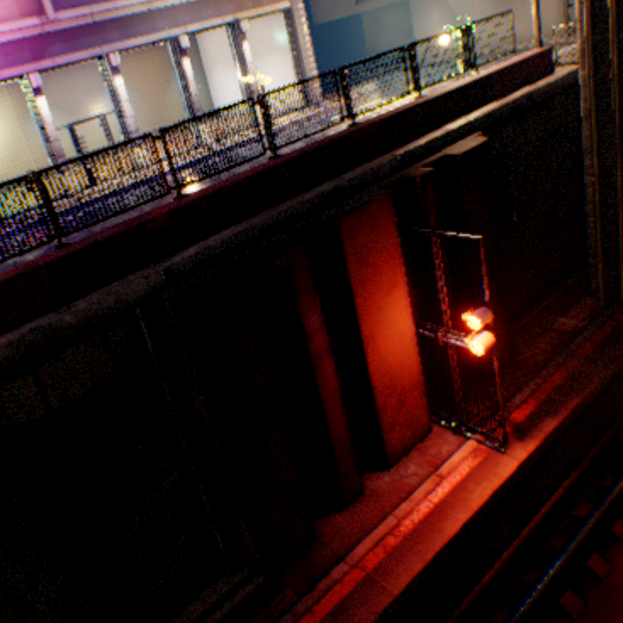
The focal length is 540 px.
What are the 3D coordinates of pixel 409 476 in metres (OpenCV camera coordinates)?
(1.98, 3.42, 12.67)

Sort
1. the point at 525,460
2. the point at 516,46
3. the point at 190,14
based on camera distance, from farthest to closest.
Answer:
1. the point at 516,46
2. the point at 190,14
3. the point at 525,460

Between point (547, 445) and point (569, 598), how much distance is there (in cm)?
313

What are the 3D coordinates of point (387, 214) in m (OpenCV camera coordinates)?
(1.46, -1.99, 11.06)

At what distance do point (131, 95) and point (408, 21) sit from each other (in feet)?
64.3

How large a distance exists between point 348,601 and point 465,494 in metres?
3.22

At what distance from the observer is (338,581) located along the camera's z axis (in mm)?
10767

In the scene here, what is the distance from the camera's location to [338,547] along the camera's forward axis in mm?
11407

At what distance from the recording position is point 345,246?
10461 millimetres

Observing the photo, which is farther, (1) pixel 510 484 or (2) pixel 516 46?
(2) pixel 516 46

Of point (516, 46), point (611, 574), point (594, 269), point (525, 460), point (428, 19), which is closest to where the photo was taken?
point (611, 574)

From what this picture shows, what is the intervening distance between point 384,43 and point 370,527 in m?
33.8

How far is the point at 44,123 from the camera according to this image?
53.4 feet

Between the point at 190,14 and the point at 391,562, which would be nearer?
the point at 391,562

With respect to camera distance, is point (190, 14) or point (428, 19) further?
point (428, 19)

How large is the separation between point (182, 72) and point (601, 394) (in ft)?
54.9

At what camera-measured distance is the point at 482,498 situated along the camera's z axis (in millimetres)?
11881

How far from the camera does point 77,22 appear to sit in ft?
52.5

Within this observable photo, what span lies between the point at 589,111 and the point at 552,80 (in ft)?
5.03

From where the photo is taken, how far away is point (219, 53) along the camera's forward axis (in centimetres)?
2621

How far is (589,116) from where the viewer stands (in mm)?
14542

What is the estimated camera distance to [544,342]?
52.5 feet

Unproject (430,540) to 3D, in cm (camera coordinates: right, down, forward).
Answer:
(208, 417, 1123)
